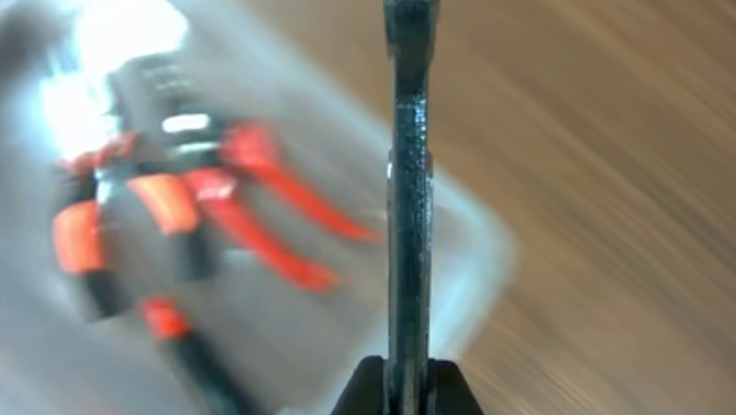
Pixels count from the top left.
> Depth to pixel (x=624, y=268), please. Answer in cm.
I'd estimate 34.9 cm.
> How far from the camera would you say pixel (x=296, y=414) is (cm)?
Maybe 34.4 cm.
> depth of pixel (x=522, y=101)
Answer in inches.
The depth is 13.9 in.
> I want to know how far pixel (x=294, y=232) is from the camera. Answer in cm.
Somewhere near 34.8 cm.
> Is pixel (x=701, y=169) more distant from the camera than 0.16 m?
Yes
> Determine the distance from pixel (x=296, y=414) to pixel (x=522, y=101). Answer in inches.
8.6 in
